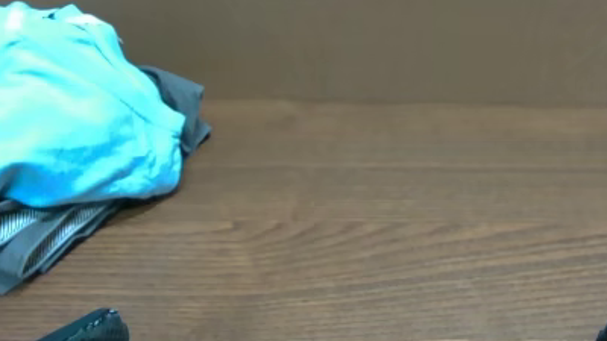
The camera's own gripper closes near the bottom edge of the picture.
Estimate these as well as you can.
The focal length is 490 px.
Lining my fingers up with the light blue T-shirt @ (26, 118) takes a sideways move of 8.8 inches to the left.
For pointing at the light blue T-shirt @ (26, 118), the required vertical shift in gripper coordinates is down.
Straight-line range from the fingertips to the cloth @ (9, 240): 12.5 inches.
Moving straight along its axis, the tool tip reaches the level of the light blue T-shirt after 9.2 inches.
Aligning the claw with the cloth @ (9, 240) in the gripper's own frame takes 9.0 inches to the left and 4.4 inches down.
